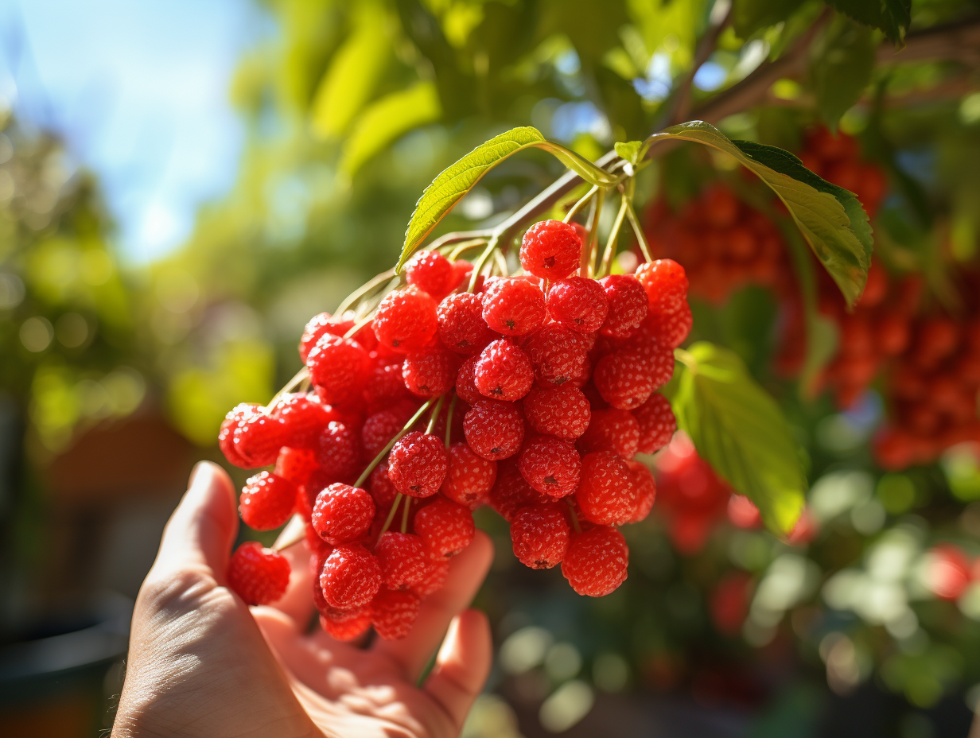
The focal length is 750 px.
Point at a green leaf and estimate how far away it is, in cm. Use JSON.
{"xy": [803, 203], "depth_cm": 13.3}
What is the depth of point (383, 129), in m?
0.261
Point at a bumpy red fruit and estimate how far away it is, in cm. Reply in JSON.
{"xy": [604, 489], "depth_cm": 13.6}
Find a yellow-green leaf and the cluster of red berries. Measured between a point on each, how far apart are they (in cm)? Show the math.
Yellow-green leaf: pixel (741, 433), depth ≈ 18.5 cm
Cluster of red berries: pixel (465, 429), depth ≈ 13.6 cm
Offset across the image ≈ 6.7 cm
Depth offset = 18.5 − 13.6 = 4.9 cm
Total distance = √(offset across the image² + depth offset²) = √(6.7² + 4.9²) = 8.3 cm
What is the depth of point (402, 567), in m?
0.139
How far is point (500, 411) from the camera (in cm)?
13.6
